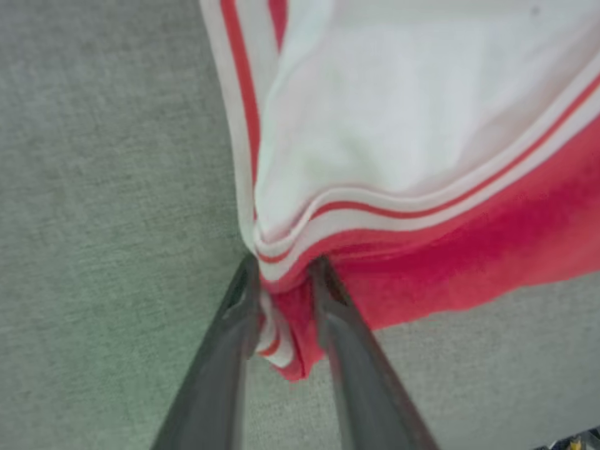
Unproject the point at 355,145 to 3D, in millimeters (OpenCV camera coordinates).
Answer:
(15, -21, 81)

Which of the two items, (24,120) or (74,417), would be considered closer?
(24,120)

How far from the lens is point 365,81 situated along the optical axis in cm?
7.6

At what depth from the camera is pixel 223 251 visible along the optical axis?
8.5cm

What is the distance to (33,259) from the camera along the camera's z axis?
7.8 centimetres

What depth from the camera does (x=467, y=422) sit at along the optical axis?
0.13 meters

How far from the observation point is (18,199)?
0.242 ft

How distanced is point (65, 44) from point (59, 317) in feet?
0.24

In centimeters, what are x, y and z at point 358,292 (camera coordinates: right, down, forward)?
(1.8, 2.1, 9.4)

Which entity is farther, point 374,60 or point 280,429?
point 280,429

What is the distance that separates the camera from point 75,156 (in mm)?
73

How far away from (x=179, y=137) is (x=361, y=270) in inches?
2.51

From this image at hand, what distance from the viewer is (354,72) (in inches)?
2.96

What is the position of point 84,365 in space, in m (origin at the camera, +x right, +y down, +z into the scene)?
(-0.066, 0.043, 0.089)

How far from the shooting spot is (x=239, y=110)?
0.07m

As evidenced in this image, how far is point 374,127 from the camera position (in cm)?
8.0

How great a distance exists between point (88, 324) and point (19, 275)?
2.3cm

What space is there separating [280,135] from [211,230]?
1.24 inches

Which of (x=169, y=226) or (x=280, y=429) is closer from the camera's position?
(x=169, y=226)

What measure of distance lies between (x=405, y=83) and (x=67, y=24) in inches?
3.27
